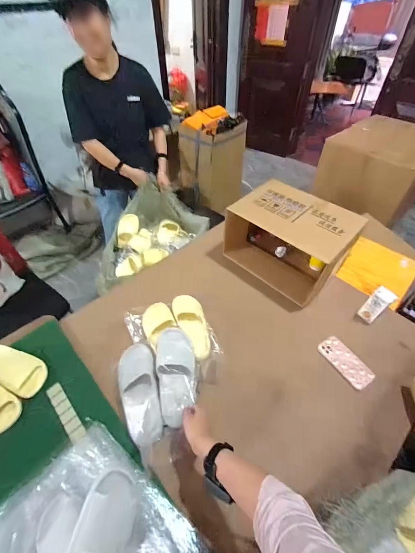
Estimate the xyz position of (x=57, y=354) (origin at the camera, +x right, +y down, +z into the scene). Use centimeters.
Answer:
(-45.8, 23.9, 77.6)

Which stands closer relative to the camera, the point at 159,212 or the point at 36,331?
the point at 36,331

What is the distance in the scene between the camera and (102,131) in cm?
116.5

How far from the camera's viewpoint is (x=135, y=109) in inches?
46.67

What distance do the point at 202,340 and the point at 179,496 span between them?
14.89 inches

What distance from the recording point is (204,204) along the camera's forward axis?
7.039 feet

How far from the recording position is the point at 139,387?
0.694 meters

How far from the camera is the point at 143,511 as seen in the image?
0.540 m

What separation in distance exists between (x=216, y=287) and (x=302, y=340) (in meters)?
0.428

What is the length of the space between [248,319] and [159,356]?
0.521m

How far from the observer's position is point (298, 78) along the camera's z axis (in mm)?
2236

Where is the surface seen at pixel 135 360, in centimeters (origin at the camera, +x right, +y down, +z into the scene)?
(-20.2, 23.8, 71.7)

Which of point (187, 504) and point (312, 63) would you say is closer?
point (187, 504)

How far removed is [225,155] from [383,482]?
1.985m

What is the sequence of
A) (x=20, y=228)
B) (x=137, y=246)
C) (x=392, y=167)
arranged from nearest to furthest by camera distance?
(x=137, y=246) → (x=392, y=167) → (x=20, y=228)

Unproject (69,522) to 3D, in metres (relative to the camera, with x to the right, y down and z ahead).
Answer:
(-0.293, 0.520, 0.538)

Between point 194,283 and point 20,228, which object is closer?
point 194,283

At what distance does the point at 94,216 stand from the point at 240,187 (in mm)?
1255

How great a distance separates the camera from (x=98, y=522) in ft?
1.617

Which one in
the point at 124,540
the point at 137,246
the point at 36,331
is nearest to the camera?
the point at 124,540

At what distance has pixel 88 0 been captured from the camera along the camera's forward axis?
886 mm

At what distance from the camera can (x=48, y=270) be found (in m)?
1.726

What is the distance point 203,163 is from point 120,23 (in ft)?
3.582
